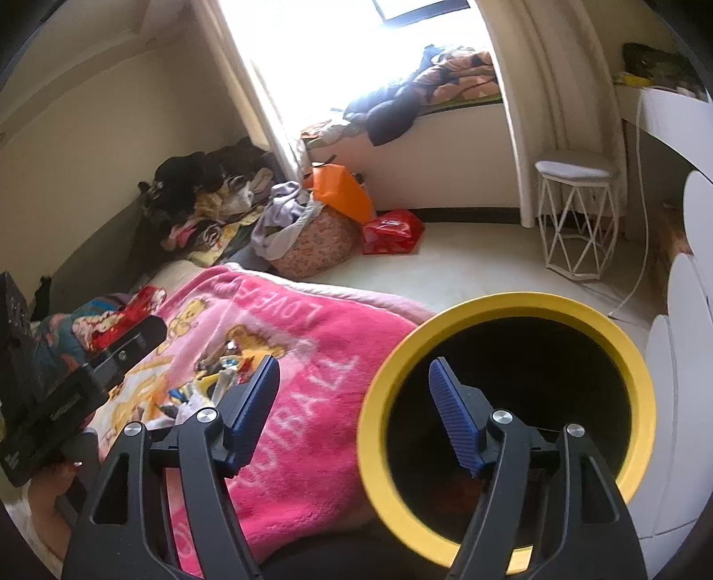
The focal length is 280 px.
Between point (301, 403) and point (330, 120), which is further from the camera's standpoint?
point (330, 120)

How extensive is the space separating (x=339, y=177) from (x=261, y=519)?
1543 mm

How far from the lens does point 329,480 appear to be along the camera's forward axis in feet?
0.722

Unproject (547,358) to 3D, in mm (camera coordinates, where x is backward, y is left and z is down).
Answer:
(-250, -218, 75)

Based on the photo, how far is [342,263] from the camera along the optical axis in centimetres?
161.9

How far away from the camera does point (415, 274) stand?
127.6 centimetres

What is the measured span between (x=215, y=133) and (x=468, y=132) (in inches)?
91.82

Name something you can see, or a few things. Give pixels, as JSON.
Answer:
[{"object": "yellow bin", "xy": [642, 384]}]

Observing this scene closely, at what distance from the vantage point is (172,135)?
70.85 inches

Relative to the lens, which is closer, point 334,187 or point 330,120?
point 334,187

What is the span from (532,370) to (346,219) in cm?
144.0

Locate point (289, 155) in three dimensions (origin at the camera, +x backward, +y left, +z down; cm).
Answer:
(-168.4, 45.4, -95.4)

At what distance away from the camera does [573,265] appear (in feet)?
2.761

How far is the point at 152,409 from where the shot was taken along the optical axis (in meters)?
0.345

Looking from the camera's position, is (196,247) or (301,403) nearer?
(301,403)

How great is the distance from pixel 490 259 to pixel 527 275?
20.7 centimetres

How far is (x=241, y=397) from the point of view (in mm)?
90

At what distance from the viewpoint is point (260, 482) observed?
22.5cm
